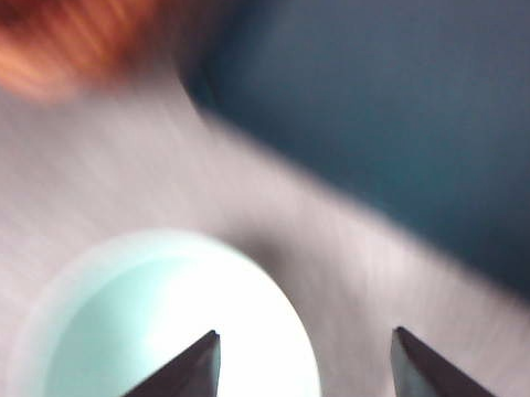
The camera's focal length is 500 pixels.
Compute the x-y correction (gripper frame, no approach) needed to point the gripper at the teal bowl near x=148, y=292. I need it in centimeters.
left by 7.1 cm, then down by 3.8 cm
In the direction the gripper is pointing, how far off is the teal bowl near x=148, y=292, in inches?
3.7 in
